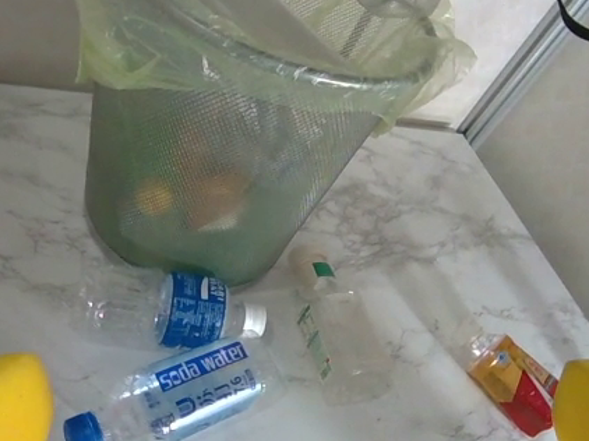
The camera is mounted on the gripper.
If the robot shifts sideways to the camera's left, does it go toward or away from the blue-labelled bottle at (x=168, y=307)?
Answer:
toward
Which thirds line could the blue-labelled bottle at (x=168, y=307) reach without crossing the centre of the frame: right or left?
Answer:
left
